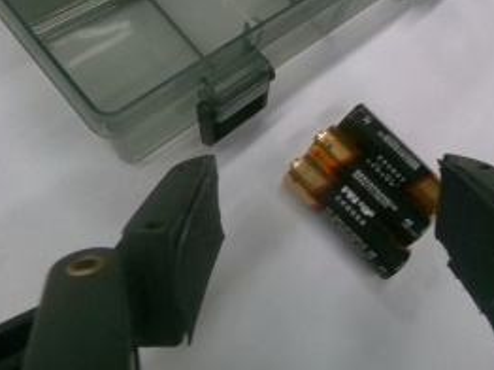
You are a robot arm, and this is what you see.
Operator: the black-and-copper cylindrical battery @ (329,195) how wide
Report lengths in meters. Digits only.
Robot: 0.013
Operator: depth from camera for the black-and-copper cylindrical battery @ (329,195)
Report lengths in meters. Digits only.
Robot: 0.138
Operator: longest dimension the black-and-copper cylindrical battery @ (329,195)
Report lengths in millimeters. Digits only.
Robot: 50
